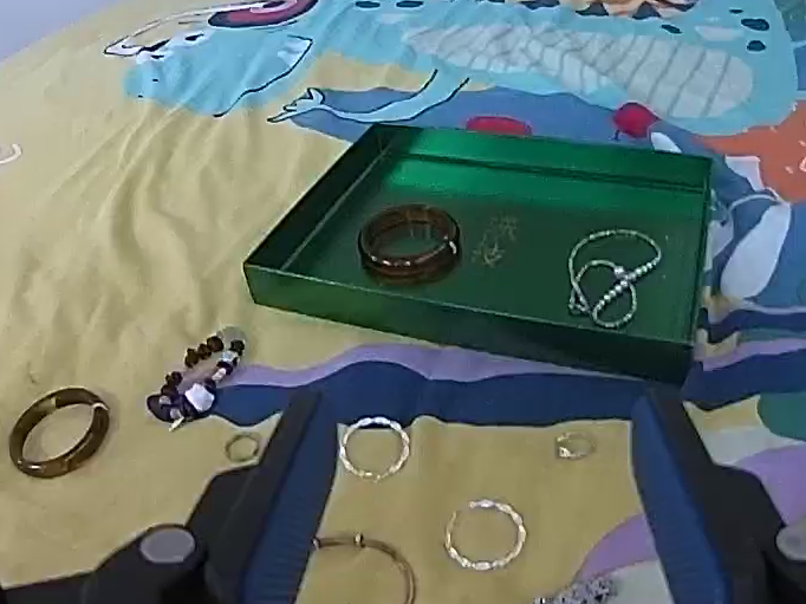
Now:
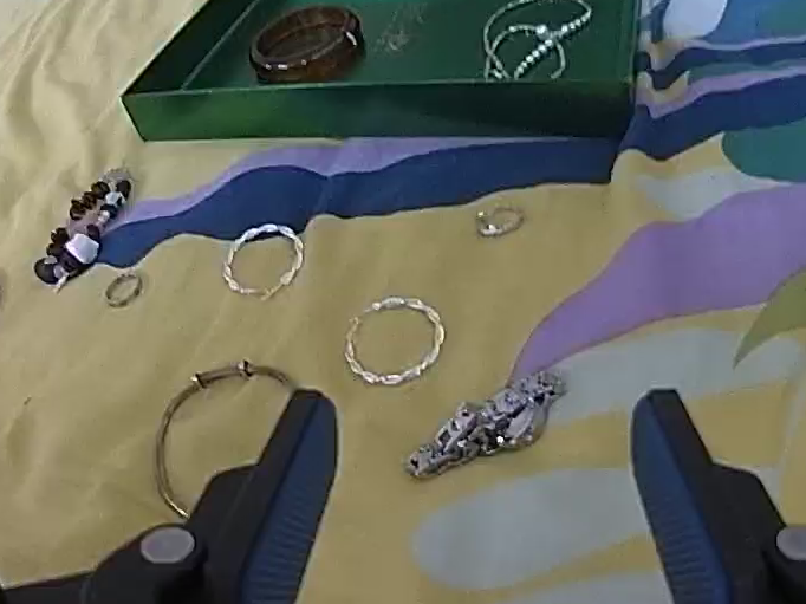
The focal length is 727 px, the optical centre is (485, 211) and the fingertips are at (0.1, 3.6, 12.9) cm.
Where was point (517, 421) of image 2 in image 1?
out of view
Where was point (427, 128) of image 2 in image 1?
[516, 349]
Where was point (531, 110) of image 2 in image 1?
[605, 350]
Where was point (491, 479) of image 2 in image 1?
out of view
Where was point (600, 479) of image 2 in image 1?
out of view
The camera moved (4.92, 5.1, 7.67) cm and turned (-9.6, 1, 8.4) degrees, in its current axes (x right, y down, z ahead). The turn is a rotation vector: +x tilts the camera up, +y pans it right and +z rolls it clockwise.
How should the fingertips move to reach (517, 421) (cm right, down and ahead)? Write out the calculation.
Same point in image 1: out of view, so can't triangulate
Depth by eye ~ 23.9 cm
Right of the camera ~ 1.1 cm
Down from the camera ~ 7.1 cm
From the fingertips = (right, down, depth) - fingertips = (1.1, 7.1, 23.9) - (0.1, 3.6, 12.9) = (1.0, 3.5, 11.0) cm
Between the fingers? no
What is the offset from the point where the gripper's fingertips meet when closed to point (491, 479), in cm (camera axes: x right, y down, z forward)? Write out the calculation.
Same point in image 1: out of view, so can't triangulate
Depth by eye ~ 22.6 cm
Right of the camera ~ 0.2 cm
Down from the camera ~ 8.7 cm
From the fingertips = (right, down, depth) - fingertips = (0.2, 8.7, 22.6) - (0.1, 3.6, 12.9) = (0.1, 5.1, 9.7) cm
Between the fingers? no
